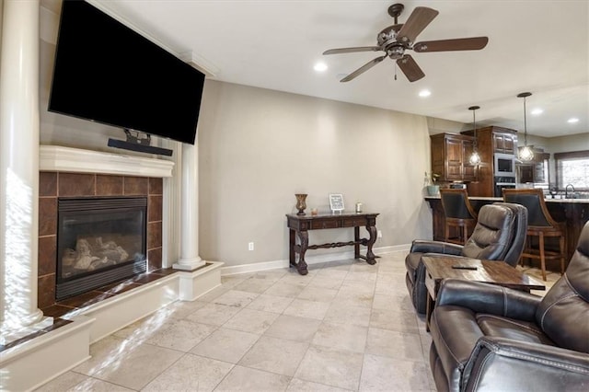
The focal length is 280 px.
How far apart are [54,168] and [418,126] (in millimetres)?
5522

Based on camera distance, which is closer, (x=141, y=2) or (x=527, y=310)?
(x=527, y=310)

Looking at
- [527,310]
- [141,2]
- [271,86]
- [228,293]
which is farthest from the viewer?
[271,86]

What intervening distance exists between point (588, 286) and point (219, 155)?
3.57 metres

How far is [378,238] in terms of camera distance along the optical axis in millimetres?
4957

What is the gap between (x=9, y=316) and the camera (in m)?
1.68

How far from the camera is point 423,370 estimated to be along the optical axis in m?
1.76

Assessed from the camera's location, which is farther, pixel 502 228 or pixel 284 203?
pixel 284 203

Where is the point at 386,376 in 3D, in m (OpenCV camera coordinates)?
(0.56, 1.11, 1.70)

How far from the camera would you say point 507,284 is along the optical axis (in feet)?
5.51

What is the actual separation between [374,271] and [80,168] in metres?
3.53

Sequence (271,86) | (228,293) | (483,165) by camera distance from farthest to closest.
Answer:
1. (483,165)
2. (271,86)
3. (228,293)

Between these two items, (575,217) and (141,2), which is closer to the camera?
(141,2)

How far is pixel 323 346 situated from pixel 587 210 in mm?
3880

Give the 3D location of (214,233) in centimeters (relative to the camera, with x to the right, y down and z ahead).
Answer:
(-107, 50, 371)

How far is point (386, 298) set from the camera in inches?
115

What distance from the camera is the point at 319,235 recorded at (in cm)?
439

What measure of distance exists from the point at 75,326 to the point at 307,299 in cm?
195

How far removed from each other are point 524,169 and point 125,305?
9.02 m

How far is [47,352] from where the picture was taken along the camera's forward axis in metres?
1.65

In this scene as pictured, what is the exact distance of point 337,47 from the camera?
2.92 meters

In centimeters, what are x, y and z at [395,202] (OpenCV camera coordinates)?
(188, 13, 514)

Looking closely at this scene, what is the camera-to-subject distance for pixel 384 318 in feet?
8.11
